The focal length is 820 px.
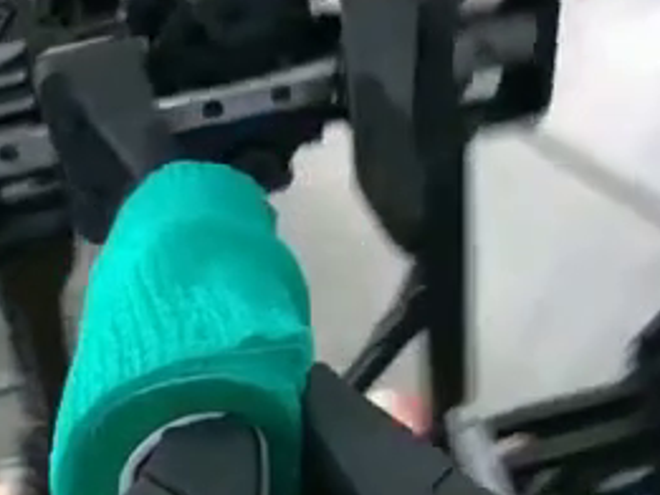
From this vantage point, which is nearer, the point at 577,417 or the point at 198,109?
the point at 198,109

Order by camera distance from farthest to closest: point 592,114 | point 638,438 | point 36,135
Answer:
point 592,114 > point 638,438 > point 36,135

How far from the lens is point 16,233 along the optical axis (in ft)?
0.78

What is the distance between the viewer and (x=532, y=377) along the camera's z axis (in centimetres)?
213.5

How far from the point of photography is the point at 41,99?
21.7 cm

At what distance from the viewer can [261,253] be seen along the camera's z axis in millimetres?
115

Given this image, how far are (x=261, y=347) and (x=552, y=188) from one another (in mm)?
2995

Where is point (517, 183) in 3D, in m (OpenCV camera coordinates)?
(0.644, -0.227, 3.044)

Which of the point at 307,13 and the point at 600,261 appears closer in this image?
the point at 307,13

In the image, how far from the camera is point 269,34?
244 millimetres

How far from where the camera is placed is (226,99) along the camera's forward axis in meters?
0.24

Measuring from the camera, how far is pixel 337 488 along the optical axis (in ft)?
0.25

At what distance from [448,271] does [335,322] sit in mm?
1756

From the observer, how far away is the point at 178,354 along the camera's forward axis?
8.6cm

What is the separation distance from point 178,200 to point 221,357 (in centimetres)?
4.8

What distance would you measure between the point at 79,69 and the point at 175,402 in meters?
0.15

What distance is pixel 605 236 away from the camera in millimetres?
2670

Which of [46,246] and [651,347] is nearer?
[46,246]

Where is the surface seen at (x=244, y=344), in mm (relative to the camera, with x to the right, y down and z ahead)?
(-10, 11, 89)

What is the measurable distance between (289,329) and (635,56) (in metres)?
4.17

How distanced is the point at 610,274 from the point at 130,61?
2427 millimetres

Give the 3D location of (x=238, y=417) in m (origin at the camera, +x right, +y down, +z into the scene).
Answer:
(-0.010, 0.018, 0.085)

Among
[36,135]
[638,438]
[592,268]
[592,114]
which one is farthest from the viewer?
[592,114]
